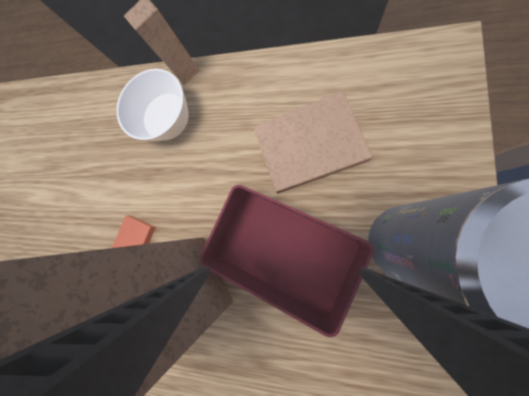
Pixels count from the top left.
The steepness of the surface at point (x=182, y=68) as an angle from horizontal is 90 deg.
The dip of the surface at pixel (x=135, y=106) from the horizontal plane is 68 deg.
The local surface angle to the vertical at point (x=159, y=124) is 90 deg.
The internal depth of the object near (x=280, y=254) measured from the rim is 36mm.
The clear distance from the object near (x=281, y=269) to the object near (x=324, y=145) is 8mm.
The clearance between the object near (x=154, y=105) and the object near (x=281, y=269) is 95mm.
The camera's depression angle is 77 deg.
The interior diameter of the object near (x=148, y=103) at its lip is 74mm.
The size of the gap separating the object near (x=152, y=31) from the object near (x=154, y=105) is 4mm.
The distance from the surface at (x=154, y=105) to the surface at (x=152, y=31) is 79mm.
